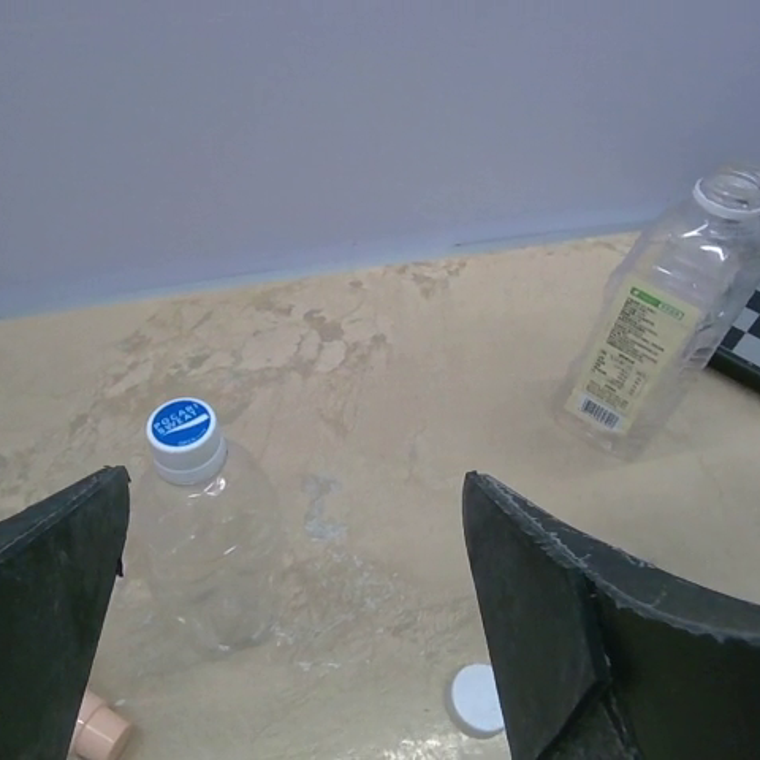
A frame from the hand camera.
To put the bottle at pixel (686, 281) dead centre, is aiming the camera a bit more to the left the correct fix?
no
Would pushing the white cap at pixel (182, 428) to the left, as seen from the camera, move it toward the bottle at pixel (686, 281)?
no
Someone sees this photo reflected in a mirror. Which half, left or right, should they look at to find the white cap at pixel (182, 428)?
right
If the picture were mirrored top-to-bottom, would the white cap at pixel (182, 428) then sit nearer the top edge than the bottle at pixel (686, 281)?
yes
